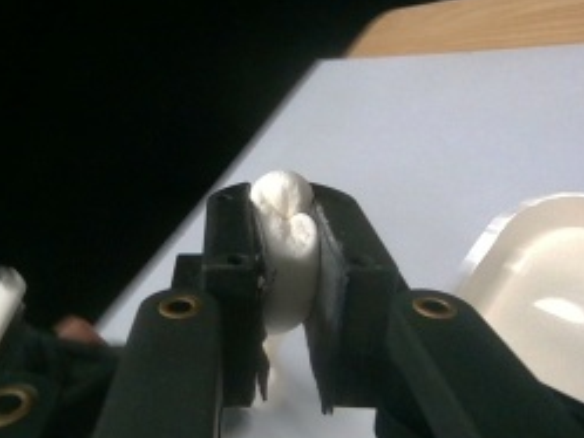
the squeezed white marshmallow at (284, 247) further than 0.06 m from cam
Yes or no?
Yes.
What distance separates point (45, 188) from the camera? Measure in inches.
Point (45, 188) sits about 39.0 in away.
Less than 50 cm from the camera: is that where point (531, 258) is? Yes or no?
Yes.
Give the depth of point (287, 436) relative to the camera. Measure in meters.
Estimated at 0.295 m.
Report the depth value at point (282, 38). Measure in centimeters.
The depth is 117.8 cm.
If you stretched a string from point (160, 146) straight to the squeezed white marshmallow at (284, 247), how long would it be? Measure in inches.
The distance is about 41.2 in.
